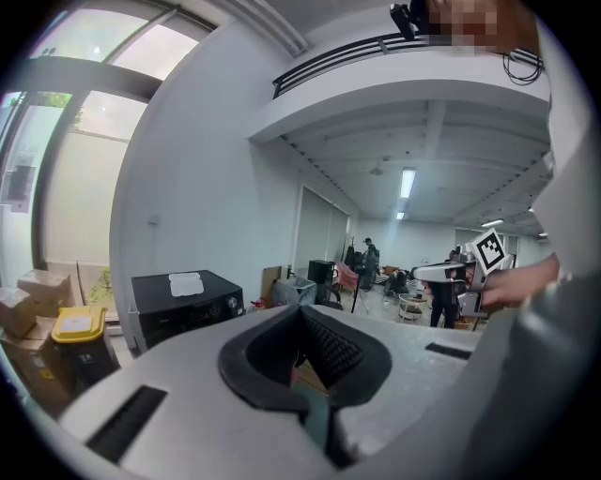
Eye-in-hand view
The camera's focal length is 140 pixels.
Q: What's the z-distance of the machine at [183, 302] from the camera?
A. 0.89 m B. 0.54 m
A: B. 0.54 m
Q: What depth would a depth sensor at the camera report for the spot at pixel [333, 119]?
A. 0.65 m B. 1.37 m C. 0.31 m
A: B. 1.37 m
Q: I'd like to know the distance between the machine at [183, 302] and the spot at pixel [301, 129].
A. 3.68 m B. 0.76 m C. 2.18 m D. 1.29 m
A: C. 2.18 m
